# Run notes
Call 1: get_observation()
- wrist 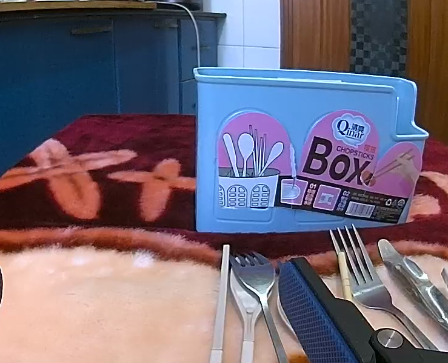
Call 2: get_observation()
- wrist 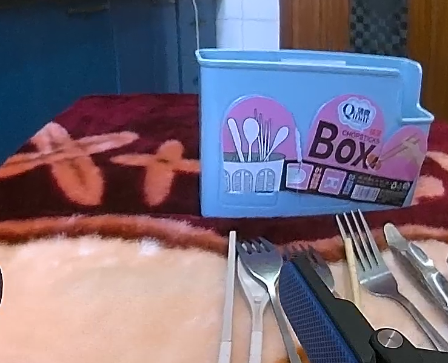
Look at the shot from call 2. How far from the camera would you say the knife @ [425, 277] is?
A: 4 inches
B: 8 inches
B
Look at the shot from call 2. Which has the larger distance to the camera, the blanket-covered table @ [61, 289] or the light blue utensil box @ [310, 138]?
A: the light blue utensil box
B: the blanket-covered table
A
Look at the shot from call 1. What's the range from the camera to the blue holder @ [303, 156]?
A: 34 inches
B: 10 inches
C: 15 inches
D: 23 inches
B
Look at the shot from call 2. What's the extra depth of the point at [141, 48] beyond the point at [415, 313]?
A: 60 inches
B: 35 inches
B
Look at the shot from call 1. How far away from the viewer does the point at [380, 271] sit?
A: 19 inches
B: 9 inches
B
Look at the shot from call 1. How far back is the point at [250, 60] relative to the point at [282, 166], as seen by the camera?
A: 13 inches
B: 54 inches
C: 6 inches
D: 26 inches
B
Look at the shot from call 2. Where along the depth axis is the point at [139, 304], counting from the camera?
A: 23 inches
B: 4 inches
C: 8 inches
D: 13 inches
C
